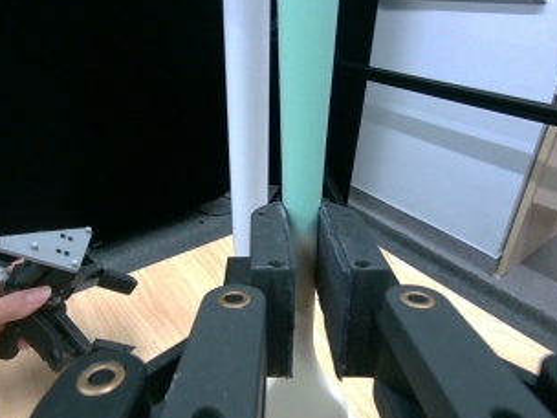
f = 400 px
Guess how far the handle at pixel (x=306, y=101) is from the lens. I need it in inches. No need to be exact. 3 in
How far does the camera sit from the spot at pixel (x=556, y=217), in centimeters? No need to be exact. 166 cm
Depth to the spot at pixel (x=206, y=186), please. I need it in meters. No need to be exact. 1.66 m
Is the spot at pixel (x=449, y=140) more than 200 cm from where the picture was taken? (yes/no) no
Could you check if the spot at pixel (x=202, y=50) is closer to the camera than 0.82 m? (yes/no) no
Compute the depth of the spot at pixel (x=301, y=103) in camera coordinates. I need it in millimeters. 82 mm
